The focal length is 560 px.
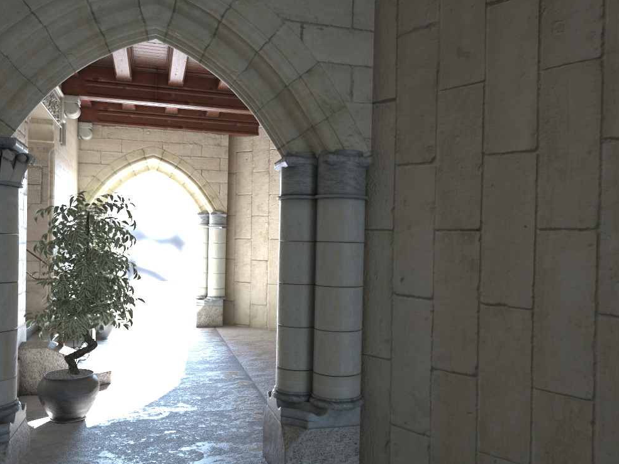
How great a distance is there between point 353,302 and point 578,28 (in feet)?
5.18

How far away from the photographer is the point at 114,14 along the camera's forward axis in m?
2.76

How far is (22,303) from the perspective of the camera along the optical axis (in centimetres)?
461

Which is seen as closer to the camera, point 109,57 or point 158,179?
point 109,57

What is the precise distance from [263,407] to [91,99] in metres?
4.37

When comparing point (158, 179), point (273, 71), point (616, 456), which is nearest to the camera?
point (616, 456)

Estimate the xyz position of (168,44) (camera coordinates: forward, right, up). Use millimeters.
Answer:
(2913, -727, 965)

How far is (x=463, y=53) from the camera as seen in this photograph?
8.73 feet

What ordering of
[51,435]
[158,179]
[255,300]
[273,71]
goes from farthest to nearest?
[158,179] > [255,300] > [51,435] > [273,71]

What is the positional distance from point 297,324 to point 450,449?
985 millimetres

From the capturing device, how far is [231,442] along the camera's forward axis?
349 centimetres

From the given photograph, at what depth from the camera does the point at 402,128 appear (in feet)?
9.50

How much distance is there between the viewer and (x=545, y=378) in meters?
2.32

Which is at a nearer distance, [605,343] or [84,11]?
[605,343]

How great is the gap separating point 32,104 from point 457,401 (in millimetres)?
2487

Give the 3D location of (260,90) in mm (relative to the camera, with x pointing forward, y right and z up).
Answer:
(2968, -260, 742)

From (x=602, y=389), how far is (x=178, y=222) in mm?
8789

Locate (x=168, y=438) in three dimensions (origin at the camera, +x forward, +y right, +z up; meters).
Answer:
(3.54, -0.91, -1.33)

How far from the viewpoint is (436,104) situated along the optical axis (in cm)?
276

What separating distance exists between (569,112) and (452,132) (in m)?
0.54

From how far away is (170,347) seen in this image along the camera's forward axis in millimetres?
6701

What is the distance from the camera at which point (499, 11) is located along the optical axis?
254cm
